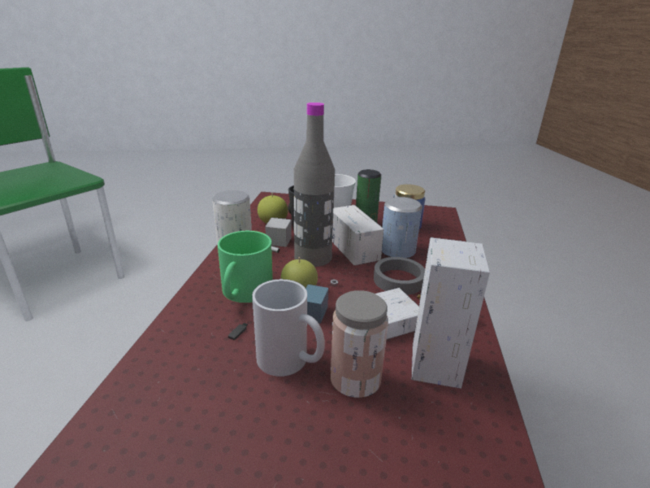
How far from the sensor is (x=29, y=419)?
1.205m

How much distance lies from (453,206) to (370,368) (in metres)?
2.405

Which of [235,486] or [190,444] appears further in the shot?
[190,444]

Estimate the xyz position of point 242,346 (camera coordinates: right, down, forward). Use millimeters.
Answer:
(-121, 150, 610)

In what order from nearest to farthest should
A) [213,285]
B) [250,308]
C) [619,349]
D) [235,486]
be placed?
[235,486], [250,308], [213,285], [619,349]

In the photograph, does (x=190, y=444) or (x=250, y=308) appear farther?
(x=250, y=308)

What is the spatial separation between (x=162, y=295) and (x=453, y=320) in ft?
4.997

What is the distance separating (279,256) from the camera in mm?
847

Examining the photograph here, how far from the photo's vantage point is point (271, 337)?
53.0 centimetres

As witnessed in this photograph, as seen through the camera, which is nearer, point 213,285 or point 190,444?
point 190,444

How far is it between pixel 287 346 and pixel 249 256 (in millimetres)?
184

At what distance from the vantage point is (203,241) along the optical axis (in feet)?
7.220

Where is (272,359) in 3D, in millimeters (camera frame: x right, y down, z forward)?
(-69, 153, 548)

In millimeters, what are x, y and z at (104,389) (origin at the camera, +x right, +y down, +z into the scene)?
(-282, 187, 531)

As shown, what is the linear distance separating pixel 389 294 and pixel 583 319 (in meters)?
1.408

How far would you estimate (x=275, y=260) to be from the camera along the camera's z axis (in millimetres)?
832

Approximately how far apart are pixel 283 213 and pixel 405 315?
423 millimetres

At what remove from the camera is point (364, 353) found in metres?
0.490

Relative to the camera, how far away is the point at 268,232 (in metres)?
0.874

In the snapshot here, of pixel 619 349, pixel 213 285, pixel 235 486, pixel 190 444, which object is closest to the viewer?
pixel 235 486

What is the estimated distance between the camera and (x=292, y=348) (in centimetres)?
54.3

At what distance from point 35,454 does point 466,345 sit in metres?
1.202

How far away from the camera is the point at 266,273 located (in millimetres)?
701
